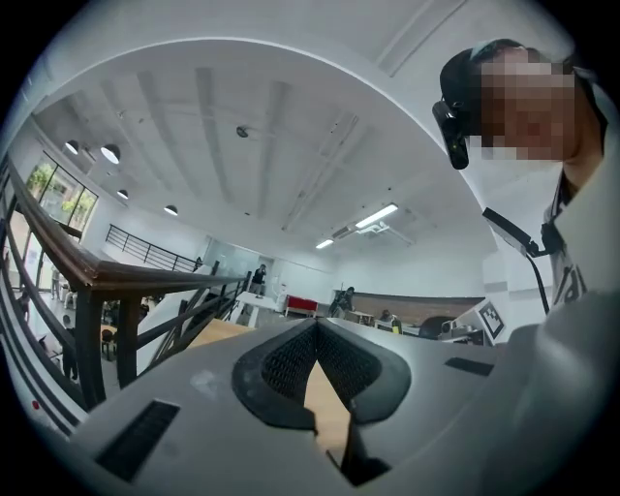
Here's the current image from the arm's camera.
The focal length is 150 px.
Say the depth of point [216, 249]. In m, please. about 5.878 metres
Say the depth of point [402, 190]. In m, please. about 2.703 metres
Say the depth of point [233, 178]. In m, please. about 4.000 metres
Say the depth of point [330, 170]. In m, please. about 2.756 metres
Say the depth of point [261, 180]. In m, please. about 3.753 metres
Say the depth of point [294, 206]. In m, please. about 4.388 metres
